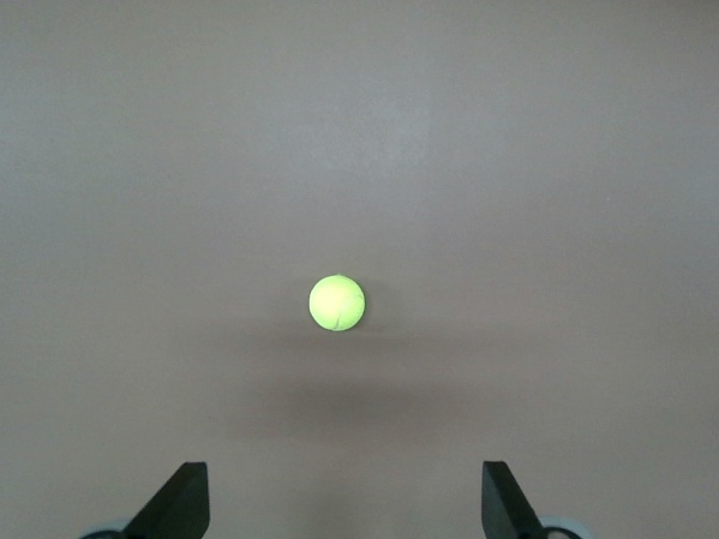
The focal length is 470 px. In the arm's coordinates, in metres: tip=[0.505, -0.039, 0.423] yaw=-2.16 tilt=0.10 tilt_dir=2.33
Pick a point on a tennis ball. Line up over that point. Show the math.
Tennis ball: pixel (336, 300)
Where the gripper would land: (375, 278)
Gap right in the picture ~ -0.043 m
Gap up in the picture ~ -0.015 m
Picture right, in the arm's axes = (cos(yaw), sin(yaw)) = (cos(-2.16), sin(-2.16)) = (-0.556, -0.831)
Picture up, in the arm's axes = (-sin(yaw), cos(yaw)) = (0.831, -0.556)
Move = gap right * picture right + gap up * picture up = -0.043 * (-0.556, -0.831) + (-0.015) * (0.831, -0.556) = (0.011, 0.044) m
New position = tip + move = (0.505, -0.039) + (0.011, 0.044) = (0.516, 0.005) m
Length of the move = sqrt(0.011**2 + 0.044**2) = 0.045 m
Lined up already (within 0.02 m)? 0.045 >= 0.02, so no
